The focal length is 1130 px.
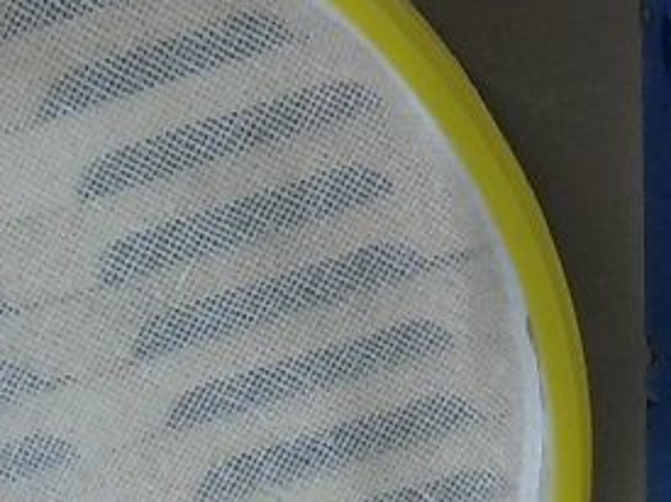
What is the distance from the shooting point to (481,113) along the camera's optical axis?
16.9cm

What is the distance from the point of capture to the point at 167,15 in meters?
0.199

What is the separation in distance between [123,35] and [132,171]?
24mm

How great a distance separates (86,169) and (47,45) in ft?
0.075

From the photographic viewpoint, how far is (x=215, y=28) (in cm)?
19.9

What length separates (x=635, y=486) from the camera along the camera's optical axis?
0.242m

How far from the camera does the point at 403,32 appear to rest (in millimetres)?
164

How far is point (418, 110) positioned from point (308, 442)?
6.7cm

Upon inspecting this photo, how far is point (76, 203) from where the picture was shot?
8.29 inches

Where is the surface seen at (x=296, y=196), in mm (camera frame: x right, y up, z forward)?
(-7, 10, 206)

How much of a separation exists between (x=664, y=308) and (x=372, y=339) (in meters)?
0.065

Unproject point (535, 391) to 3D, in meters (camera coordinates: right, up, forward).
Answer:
(0.035, -0.025, 0.199)

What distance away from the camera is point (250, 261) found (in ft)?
0.690

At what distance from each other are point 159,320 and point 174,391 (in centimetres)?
1.4

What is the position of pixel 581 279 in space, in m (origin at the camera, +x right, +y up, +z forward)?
(0.051, -0.006, 0.233)

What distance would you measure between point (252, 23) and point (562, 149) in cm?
7.0

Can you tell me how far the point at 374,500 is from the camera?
0.219 meters

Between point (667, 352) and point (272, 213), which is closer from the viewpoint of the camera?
point (272, 213)

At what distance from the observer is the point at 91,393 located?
0.218m
